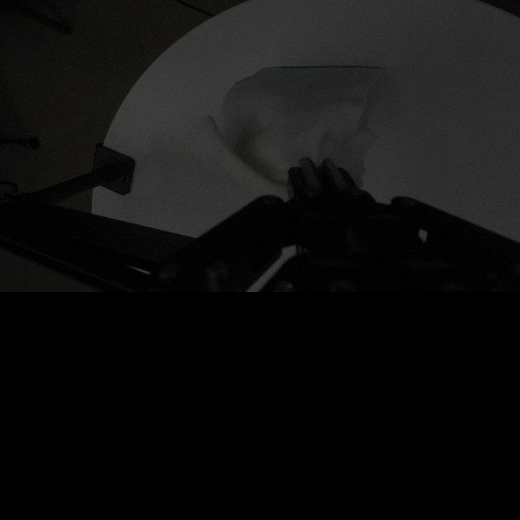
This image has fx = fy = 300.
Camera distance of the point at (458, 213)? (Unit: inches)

16.0 inches

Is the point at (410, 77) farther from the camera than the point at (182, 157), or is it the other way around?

The point at (182, 157)

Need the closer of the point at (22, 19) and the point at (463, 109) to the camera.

The point at (463, 109)

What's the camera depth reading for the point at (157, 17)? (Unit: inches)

50.1 inches

